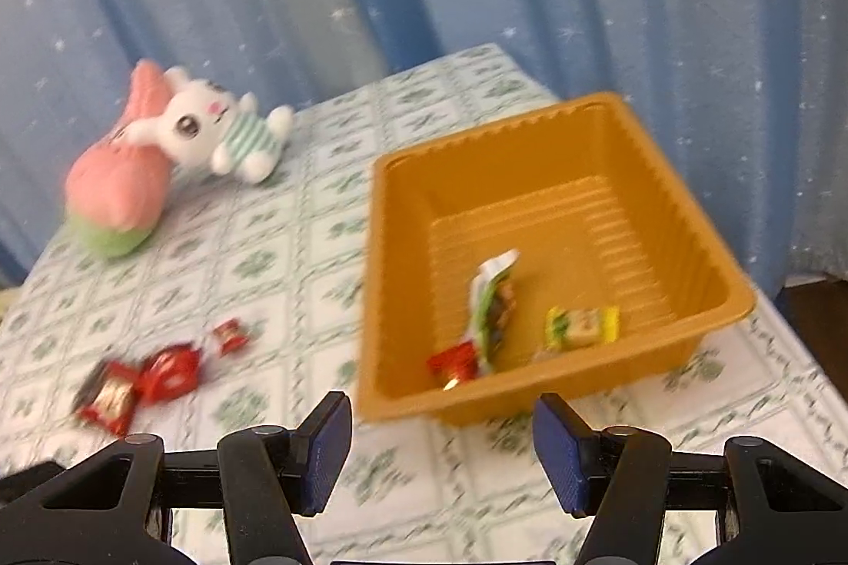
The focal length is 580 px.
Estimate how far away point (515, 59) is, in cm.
85.6
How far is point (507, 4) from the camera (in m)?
0.798
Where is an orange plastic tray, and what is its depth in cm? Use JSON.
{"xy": [569, 184], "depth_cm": 48.1}
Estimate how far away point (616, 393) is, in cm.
32.0
